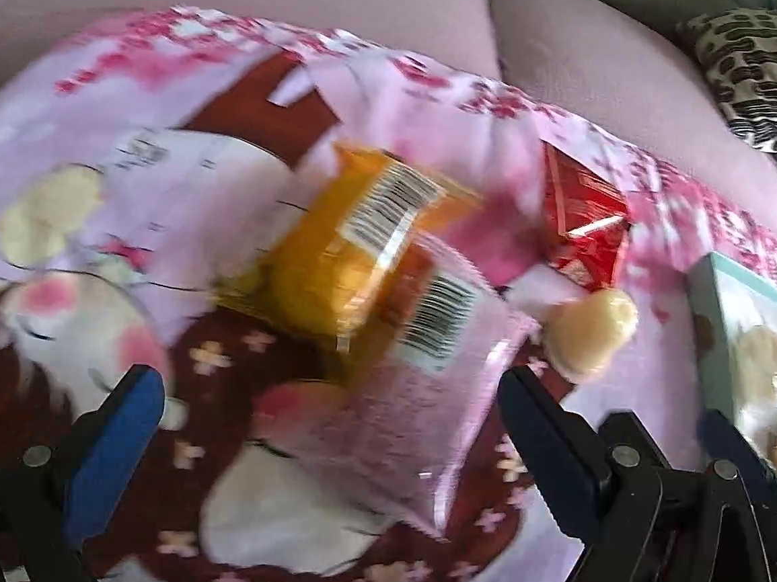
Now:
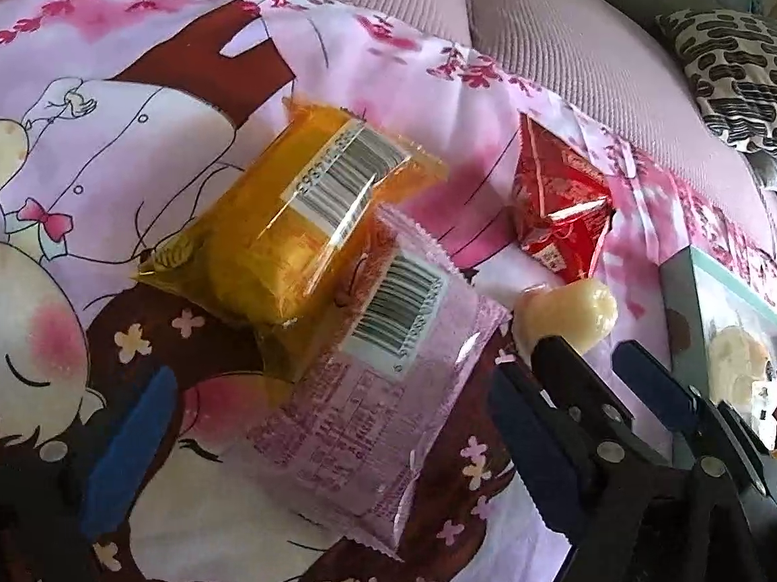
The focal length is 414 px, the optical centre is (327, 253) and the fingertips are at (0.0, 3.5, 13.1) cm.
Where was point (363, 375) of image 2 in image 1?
[409, 375]
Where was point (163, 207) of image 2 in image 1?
[232, 240]
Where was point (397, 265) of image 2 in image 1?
[436, 284]
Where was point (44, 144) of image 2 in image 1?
[118, 186]
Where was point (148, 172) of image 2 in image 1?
[216, 211]
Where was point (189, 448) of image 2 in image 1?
[260, 446]
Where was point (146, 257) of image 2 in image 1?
[219, 284]
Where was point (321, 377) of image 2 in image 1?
[373, 378]
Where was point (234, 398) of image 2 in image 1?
[299, 402]
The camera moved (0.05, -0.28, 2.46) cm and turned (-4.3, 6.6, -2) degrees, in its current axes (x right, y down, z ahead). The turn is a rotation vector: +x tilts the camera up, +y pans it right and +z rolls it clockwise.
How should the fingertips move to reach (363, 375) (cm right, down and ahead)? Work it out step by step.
Match in image 1: (409, 375)
Lens distortion: small
Corrected for the turn = (409, 375) rotated by (4.3, -6.6, 2) degrees = (356, 342)
Shift in y = 342 - 375 = -33 px
Pixels from centre = 342 - 253 = 89 px
Depth = (focal length * move down - pixels from centre * move ahead) / shift = (414 * (-0.28) - 89 * 2.46) / (-33) = (-115.92 - 218.94) / (-33) = -334.86 / (-33) = 10.1 cm
Right of the camera = (x - centre x) * depth / focal length = (363 - 327) * 10.1 / 414 = 0.9 cm
Down from the camera = (y - centre y) * depth / focal length = (375 - 253) * 10.1 / 414 = 3.0 cm
From the fingertips = (right, down, depth) - fingertips = (0.9, 3.0, 10.1) - (0.0, 3.5, 13.1) = (0.9, -0.5, -3.0) cm
Between the fingers? maybe
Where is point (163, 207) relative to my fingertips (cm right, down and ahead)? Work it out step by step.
Match in image 1: (232, 240)
Lens distortion: too large to triangulate
Depth: about 14.7 cm
Right of the camera: about -6.2 cm
Down from the camera: about -1.8 cm
From the fingertips = (right, down, depth) - fingertips = (-6.2, -1.8, 14.7) - (0.0, 3.5, 13.1) = (-6.2, -5.3, 1.6) cm
Between the fingers? no
